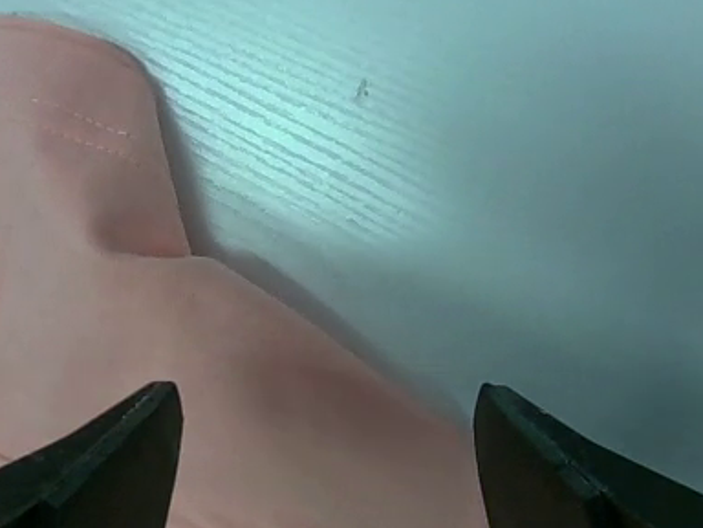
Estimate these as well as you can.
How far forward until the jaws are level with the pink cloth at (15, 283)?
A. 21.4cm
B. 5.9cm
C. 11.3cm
B. 5.9cm
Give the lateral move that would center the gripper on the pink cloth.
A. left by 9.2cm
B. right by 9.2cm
A. left by 9.2cm
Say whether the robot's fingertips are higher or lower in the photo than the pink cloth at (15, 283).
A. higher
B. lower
B. lower
